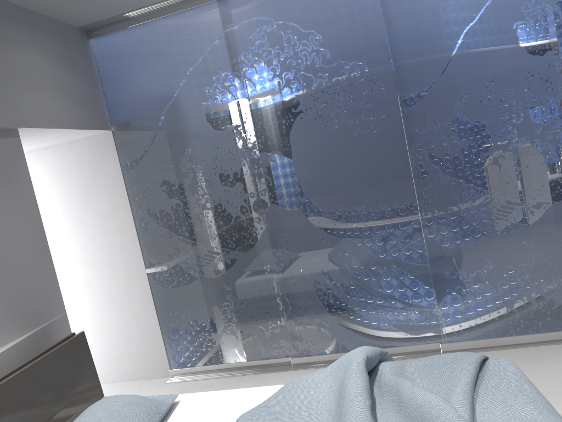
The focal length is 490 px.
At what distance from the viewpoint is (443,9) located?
3.00 meters

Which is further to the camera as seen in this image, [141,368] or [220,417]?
[141,368]

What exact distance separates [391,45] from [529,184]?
48.5 inches

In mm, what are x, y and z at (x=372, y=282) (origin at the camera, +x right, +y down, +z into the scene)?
(639, 498, 3384)

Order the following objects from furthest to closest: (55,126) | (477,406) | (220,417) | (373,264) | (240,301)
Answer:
(240,301), (373,264), (55,126), (220,417), (477,406)

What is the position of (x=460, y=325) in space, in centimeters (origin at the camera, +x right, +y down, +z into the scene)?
(121, 77, 327)

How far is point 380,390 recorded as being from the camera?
6.76 feet

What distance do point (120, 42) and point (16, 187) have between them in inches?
56.3

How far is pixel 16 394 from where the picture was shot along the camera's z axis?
2.18 meters

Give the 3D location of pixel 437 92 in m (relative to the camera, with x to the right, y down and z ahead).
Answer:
(0.99, -0.75, 3.08)

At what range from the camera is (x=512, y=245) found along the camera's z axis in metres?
3.12

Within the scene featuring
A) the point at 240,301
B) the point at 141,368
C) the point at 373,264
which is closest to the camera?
the point at 373,264

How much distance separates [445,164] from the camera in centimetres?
314

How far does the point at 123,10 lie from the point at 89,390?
2476mm

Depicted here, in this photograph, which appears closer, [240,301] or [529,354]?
[529,354]

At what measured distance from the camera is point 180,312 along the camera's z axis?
12.4 ft

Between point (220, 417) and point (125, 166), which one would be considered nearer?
point (220, 417)

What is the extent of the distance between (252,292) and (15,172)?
1.76 meters

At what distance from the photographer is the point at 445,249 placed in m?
3.22

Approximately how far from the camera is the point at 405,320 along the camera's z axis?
337cm

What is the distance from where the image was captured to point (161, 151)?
362 cm

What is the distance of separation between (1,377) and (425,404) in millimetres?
1839

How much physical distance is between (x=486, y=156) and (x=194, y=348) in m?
2.54
